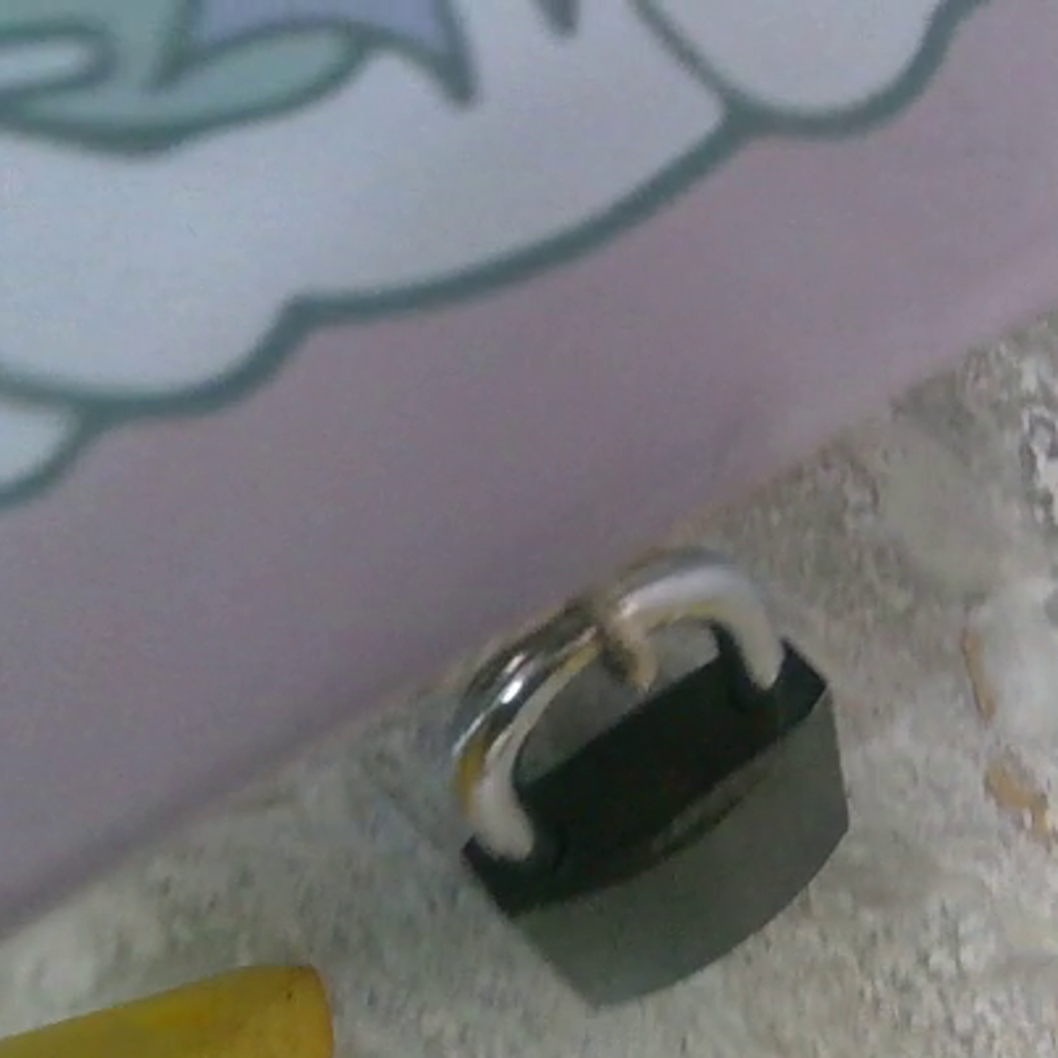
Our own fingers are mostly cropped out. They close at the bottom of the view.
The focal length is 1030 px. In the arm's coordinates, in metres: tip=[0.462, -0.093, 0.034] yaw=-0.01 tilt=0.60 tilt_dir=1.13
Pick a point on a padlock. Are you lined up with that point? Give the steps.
Padlock: pixel (665, 820)
Where the gripper would land if lowered vertically: (673, 999)
Offset right in the image ~ -0.003 m
Offset up in the image ~ 0.018 m
Image right, in the arm's axes = (cos(yaw), sin(yaw)) = (cos(-0.01), sin(-0.01)) = (1.000, -0.010)
Image up, in the arm's axes = (-sin(yaw), cos(yaw)) = (0.010, 1.000)
Move = offset right * image right + offset up * image up = -0.003 * (1.000, -0.010) + 0.018 * (0.010, 1.000) = (-0.003, 0.018) m
Target = tip + move = (0.462, -0.093) + (-0.003, 0.018) = (0.459, -0.075) m
Distance to move = sqrt((-0.003)**2 + 0.018**2) = 0.018 m
Lined up (within 0.02 m)? 0.018 < 0.02, so yes
